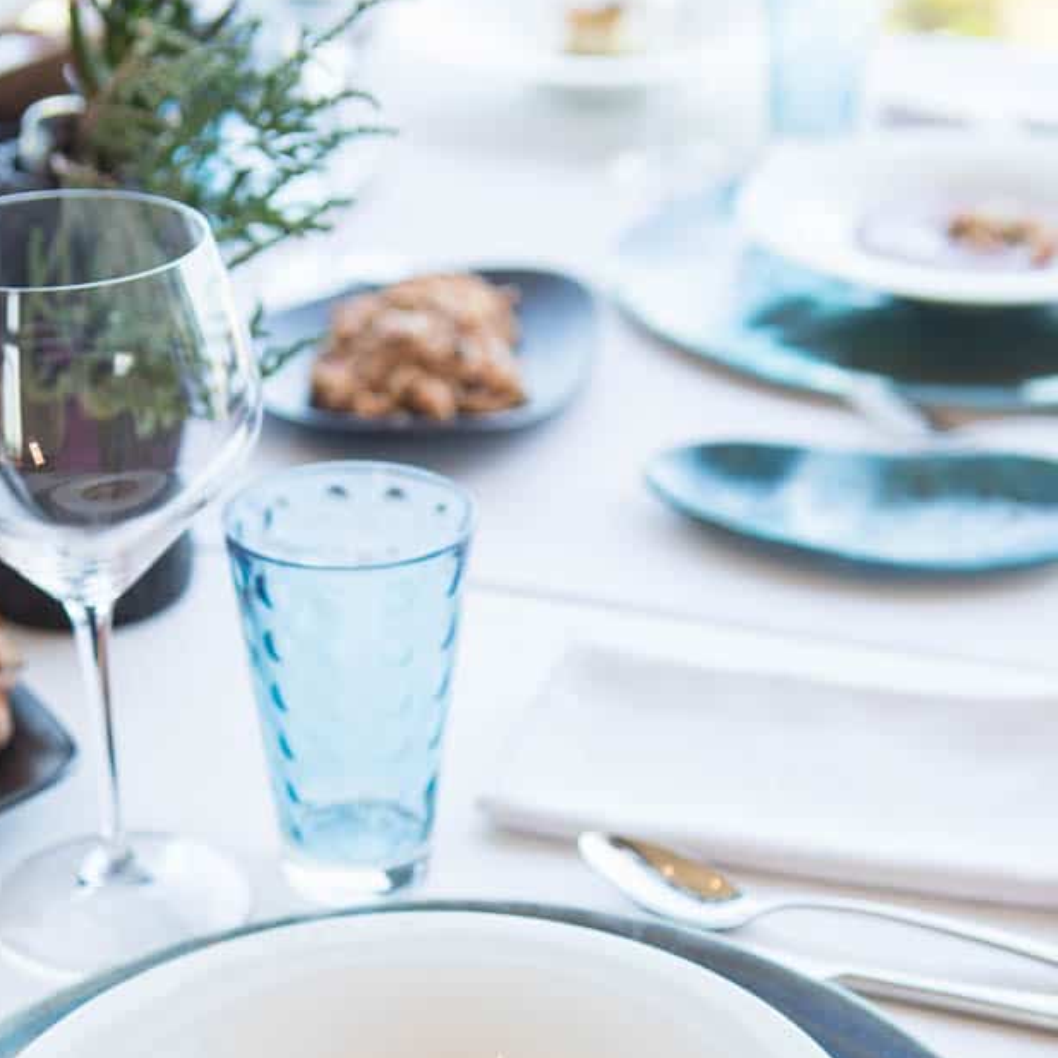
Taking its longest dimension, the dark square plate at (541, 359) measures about 14 cm.
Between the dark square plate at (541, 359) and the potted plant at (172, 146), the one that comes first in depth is the potted plant.
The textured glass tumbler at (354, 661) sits 99 cm from the camera.
